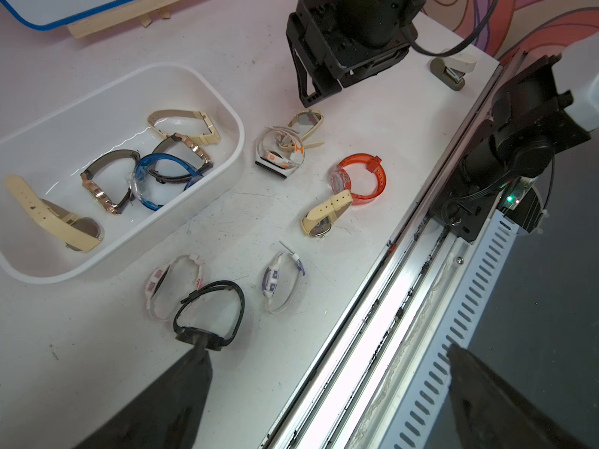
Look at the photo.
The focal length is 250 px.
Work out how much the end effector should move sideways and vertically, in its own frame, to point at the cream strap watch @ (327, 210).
0.2 cm right; 2.7 cm down

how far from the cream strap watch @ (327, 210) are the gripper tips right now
19.0 cm

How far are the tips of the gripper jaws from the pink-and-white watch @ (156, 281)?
23.1 cm

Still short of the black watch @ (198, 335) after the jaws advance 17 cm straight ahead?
no

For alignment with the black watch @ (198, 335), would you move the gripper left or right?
left

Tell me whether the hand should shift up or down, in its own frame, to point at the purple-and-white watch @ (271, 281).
down

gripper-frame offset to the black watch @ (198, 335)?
11.8 cm left; 10.7 cm down; 10.2 cm forward

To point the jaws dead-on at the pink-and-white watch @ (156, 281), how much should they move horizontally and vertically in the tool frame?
17.0 cm left; 7.7 cm down

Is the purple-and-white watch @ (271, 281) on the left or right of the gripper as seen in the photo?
left

